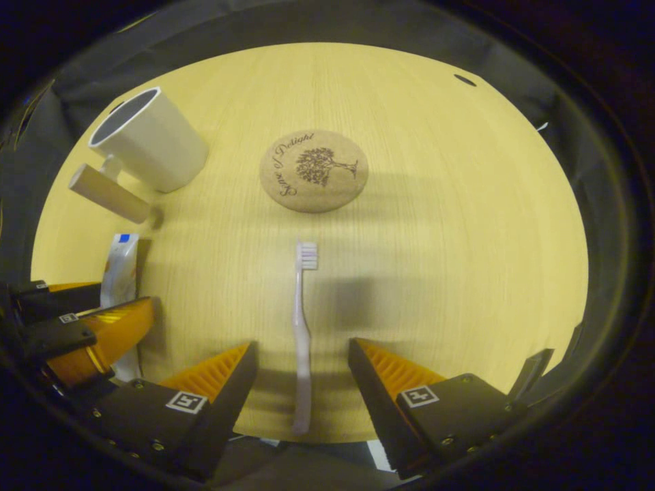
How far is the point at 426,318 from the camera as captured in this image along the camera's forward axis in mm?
140

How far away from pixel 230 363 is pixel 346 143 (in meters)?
0.197

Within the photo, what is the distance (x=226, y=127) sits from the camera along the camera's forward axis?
174mm

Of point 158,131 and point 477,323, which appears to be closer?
point 158,131

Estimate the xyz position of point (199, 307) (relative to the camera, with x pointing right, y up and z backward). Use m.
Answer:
(-0.093, -0.052, -0.135)

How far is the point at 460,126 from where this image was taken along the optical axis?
19.4cm

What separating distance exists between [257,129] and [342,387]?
258 millimetres

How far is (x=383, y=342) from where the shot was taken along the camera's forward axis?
136 millimetres

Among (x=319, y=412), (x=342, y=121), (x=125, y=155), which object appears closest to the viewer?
(x=125, y=155)

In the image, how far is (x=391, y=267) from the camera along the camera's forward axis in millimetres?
148

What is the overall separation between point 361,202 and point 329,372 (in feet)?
0.461

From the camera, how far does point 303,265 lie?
5.68 inches

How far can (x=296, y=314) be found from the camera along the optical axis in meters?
0.135

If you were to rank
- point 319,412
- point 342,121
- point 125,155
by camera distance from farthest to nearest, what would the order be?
1. point 342,121
2. point 319,412
3. point 125,155

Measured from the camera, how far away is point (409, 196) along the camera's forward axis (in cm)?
16.1

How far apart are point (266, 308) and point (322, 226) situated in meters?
0.075

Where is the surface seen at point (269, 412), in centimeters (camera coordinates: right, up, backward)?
(-3.9, -14.8, -11.9)

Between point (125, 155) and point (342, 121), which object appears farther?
point (342, 121)

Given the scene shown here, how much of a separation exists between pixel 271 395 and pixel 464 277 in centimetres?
17.9

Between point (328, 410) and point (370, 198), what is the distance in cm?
18.7

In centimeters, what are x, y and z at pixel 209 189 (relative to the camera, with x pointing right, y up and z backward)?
(-9.6, 5.4, -15.7)

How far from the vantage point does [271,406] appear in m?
0.121

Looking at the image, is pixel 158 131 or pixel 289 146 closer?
pixel 158 131
